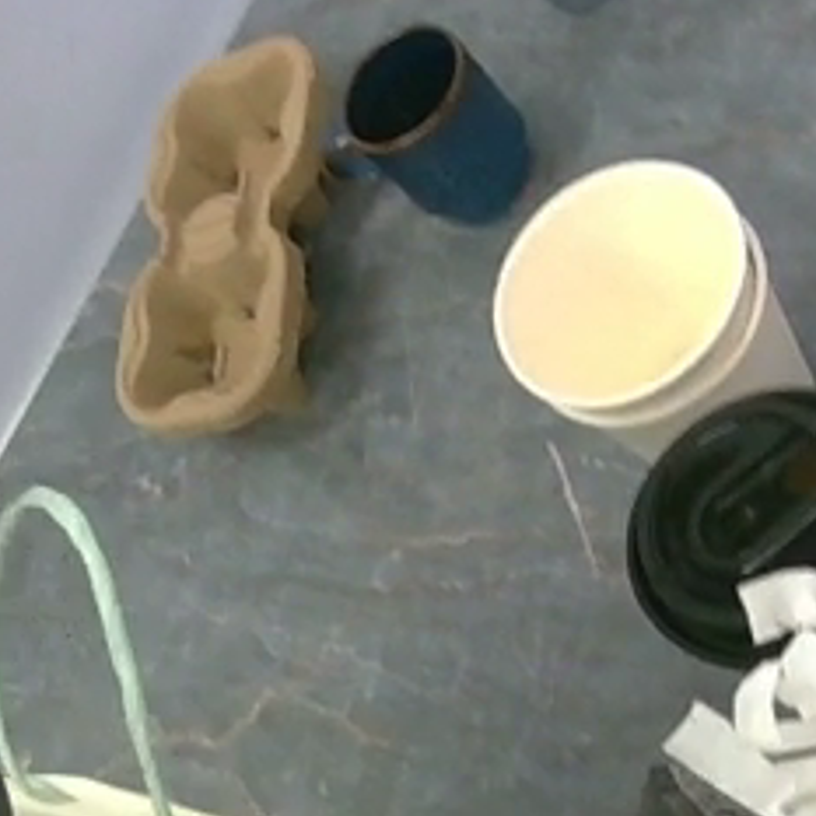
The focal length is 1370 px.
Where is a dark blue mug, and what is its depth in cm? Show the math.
Location: (436, 124)
Edge pixels: (352, 77), (529, 169)
Apparent size = sqrt((529 - 352)**2 + (169 - 77)**2) = 199 px
Physical size ~ 9.2 cm
Distance from the camera = focal length * physical size / apparent size = 1370 * 9.2 / 199 = 63.3 cm
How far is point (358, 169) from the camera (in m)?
0.646
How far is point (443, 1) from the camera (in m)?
0.723
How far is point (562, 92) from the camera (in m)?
0.657
